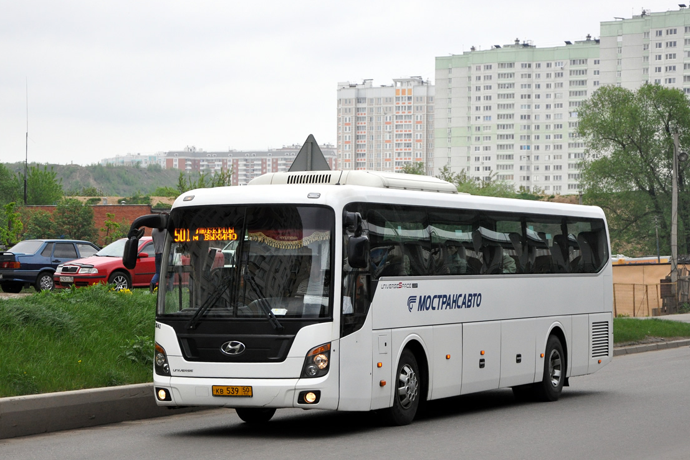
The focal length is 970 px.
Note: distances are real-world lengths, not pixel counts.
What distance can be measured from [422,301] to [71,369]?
4.31m

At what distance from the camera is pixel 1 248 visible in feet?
140

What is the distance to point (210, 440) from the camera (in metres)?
9.86

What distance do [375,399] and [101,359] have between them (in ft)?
13.4

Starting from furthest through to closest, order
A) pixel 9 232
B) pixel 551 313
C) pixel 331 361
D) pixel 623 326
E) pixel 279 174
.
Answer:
pixel 9 232 → pixel 623 326 → pixel 551 313 → pixel 279 174 → pixel 331 361

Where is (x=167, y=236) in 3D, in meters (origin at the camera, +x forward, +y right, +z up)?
(10.70, -1.96, -0.07)

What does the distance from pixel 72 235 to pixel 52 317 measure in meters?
59.5

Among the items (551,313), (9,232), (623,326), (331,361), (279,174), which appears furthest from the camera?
(9,232)

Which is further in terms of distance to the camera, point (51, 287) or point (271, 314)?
point (51, 287)

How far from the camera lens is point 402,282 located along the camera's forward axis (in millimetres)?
10965

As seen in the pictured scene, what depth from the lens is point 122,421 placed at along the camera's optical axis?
11.4m

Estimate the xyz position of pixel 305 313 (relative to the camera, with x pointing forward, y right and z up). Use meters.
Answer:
(9.85, -0.41, -0.85)

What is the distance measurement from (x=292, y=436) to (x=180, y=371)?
1.36 metres

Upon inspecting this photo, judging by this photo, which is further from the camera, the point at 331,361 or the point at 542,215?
the point at 542,215

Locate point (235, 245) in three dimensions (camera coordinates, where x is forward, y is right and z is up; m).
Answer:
(10.20, -1.15, -0.16)

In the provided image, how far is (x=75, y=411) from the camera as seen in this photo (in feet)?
35.3

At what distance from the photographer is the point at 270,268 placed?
9.98 m

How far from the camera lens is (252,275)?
32.8ft

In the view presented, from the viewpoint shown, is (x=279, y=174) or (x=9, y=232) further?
(x=9, y=232)

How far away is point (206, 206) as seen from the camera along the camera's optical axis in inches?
414

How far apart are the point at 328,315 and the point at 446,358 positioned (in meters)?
2.40

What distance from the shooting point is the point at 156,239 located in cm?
1569

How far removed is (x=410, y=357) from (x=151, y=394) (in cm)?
326
